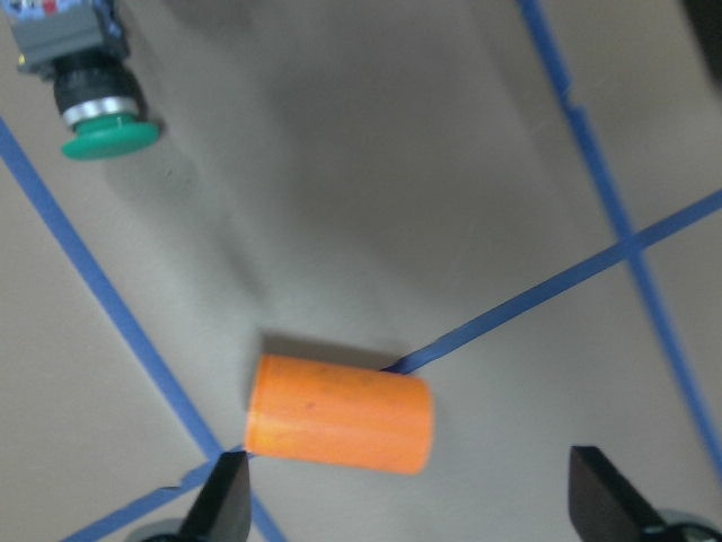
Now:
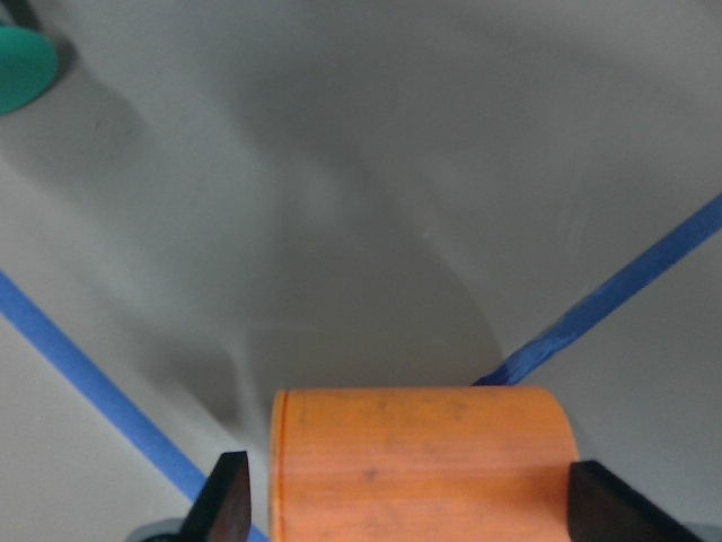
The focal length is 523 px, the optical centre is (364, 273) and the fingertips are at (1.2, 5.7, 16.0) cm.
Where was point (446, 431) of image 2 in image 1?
[357, 390]
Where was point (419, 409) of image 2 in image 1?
[343, 376]
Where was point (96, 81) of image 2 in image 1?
[175, 147]
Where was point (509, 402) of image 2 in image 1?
[397, 381]
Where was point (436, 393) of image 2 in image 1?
[355, 369]
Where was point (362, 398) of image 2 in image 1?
[312, 364]
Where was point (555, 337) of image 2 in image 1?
[437, 348]
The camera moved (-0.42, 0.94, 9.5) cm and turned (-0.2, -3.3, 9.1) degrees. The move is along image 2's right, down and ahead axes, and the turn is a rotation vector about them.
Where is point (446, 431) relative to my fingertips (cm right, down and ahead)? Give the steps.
Same point in image 1: (357, 390)
Lens distortion: small
Corrected for the turn = (357, 390) rotated by (0.2, 3.3, -9.1) degrees = (405, 386)
Shift in y = 386 - 431 = -45 px
Pixels from centre = 386 - 273 = 113 px
Depth = (focal length * move down - pixels from centre * move ahead) / shift = (523 * 0.94 - 113 * 9.5) / (-45) = (491.62 - 1073.5) / (-45) = -581.88 / (-45) = 12.9 cm
Right of the camera = (x - centre x) * depth / focal length = (446 - 364) * 12.9 / 523 = 2.0 cm
Down from the camera = (y - centre y) * depth / focal length = (431 - 273) * 12.9 / 523 = 3.9 cm
Offset = (right, down, depth) - fingertips = (2.0, 3.9, 12.9) - (1.2, 5.7, 16.0) = (0.8, -1.8, -3.1) cm
Between the fingers? no
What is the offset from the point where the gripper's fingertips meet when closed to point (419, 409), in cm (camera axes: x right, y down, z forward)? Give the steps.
Same point in image 1: (343, 376)
Lens distortion: small
Corrected for the turn = (343, 376) rotated by (0.2, 3.3, -9.1) degrees = (389, 374)
Shift in y = 374 - 409 = -35 px
Pixels from centre = 374 - 273 = 101 px
Depth = (focal length * move down - pixels from centre * move ahead) / shift = (523 * 0.94 - 101 * 9.5) / (-35) = (491.62 - 959.5) / (-35) = -467.88 / (-35) = 13.4 cm
Right of the camera = (x - centre x) * depth / focal length = (419 - 364) * 13.4 / 523 = 1.4 cm
Down from the camera = (y - centre y) * depth / focal length = (409 - 273) * 13.4 / 523 = 3.5 cm
Offset = (right, down, depth) - fingertips = (1.4, 3.5, 13.4) - (1.2, 5.7, 16.0) = (0.2, -2.2, -2.6) cm
Between the fingers? no
